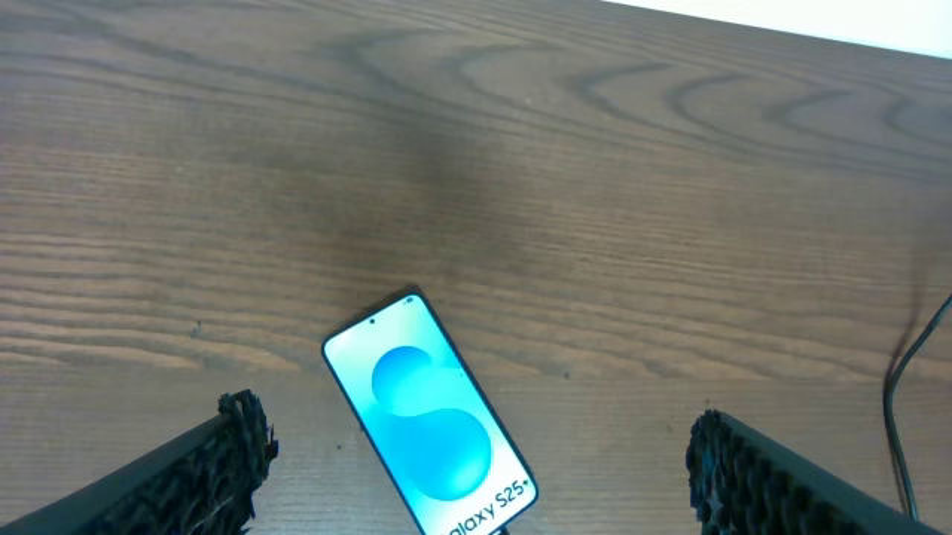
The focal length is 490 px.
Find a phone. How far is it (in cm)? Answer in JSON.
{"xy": [451, 458], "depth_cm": 30.5}
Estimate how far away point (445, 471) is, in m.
0.302
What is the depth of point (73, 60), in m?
0.348
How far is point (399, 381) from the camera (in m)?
0.314
